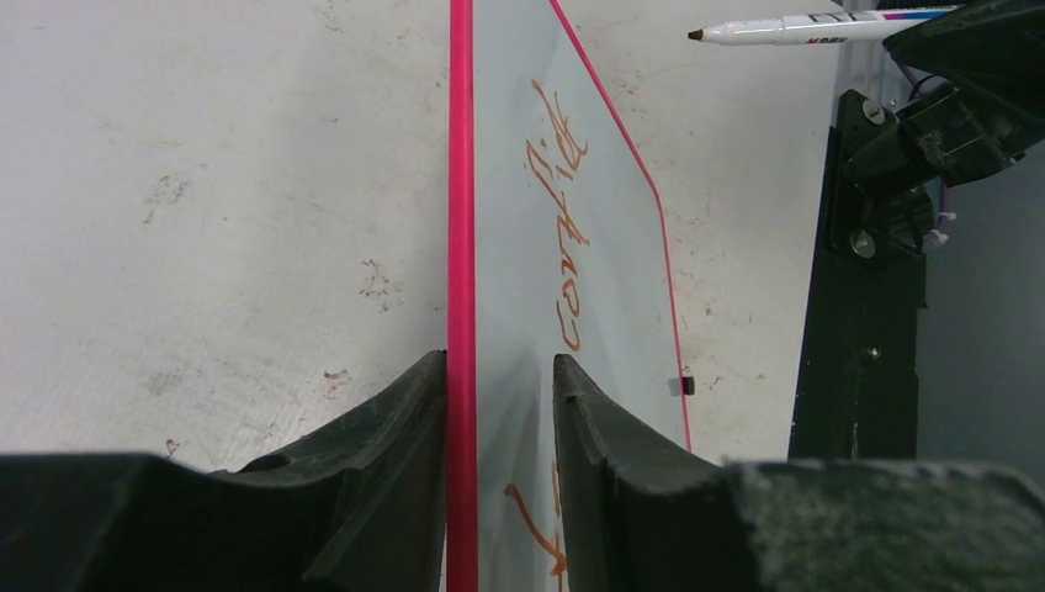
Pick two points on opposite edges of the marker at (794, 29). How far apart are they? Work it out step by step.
True span ~ 8.5 cm
Edges: (688, 36), (924, 22)
Span in the image = sqrt((924 - 688)**2 + (36 - 22)**2) = 236 px
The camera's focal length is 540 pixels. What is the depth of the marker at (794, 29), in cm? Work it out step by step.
Distance = focal length * true span / span in the image = 540 * 8.5 / 236 = 19.4 cm
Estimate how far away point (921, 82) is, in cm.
59.5
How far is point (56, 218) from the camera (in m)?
0.31
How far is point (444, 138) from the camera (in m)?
0.41
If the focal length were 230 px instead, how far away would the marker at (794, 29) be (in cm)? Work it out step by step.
Distance = focal length * true span / span in the image = 230 * 8.5 / 236 = 8.3 cm
